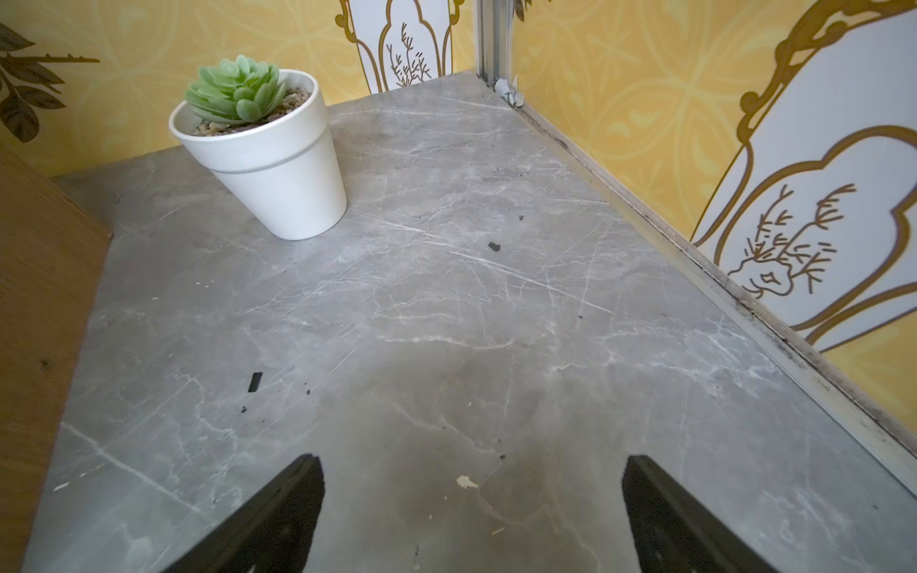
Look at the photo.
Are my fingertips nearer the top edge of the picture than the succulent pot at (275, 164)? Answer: no
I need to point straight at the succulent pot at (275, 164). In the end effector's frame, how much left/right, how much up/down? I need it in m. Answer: 0.127 to the left, then 0.062 up
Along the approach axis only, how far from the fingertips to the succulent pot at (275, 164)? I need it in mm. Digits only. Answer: 156
